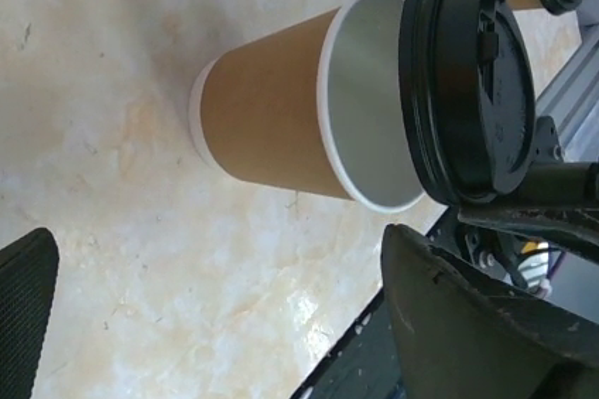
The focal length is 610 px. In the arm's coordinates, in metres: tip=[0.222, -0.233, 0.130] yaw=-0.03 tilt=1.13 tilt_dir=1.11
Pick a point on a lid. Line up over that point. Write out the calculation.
Lid: at (465, 91)
Where the gripper would land: (23, 233)
Gap right in the image: about 0.083 m
Gap up in the image: about 0.045 m
Image right, in the arm's axes = (cos(yaw), sin(yaw)) = (cos(-0.03), sin(-0.03)) = (1.000, -0.030)
Image up, in the arm's axes = (-sin(yaw), cos(yaw)) = (0.030, 1.000)
Move = gap right * image right + gap up * image up = 0.083 * (1.000, -0.030) + 0.045 * (0.030, 1.000) = (0.084, 0.043) m
New position = tip + move = (0.222, -0.233) + (0.084, 0.043) = (0.306, -0.190) m
Distance to move = sqrt(0.084^2 + 0.043^2) = 0.094 m
Lined up to begin with (within 0.02 m)? 0.094 >= 0.02, so no
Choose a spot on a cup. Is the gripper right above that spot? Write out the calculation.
Cup: at (274, 105)
Where the gripper would land: (23, 233)
Gap right in the image: about 0.071 m
Gap up in the image: about 0.049 m
Image right, in the arm's axes = (cos(yaw), sin(yaw)) = (cos(-0.03), sin(-0.03)) = (1.000, -0.030)
Image up, in the arm's axes = (-sin(yaw), cos(yaw)) = (0.030, 1.000)
Move = gap right * image right + gap up * image up = 0.071 * (1.000, -0.030) + 0.049 * (0.030, 1.000) = (0.072, 0.047) m
New position = tip + move = (0.222, -0.233) + (0.072, 0.047) = (0.294, -0.186) m
Distance to move = sqrt(0.072^2 + 0.047^2) = 0.086 m
Lined up (within 0.02 m)? 0.086 >= 0.02, so no
